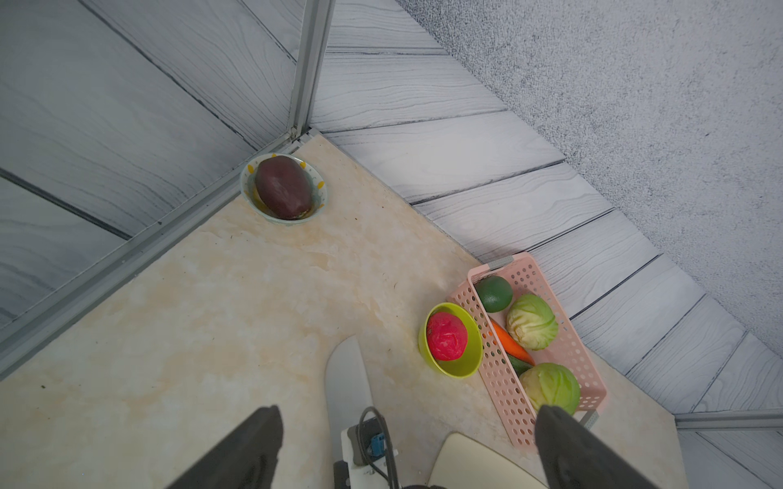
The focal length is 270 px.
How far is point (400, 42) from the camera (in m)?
0.437
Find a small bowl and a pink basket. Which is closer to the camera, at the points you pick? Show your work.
Small bowl: pixel (461, 367), depth ≈ 43.4 cm
Pink basket: pixel (518, 269), depth ≈ 58.9 cm
Depths: 43.4 < 58.9
Closer to the camera: small bowl
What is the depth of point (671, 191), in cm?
43.0
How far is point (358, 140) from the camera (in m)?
0.556
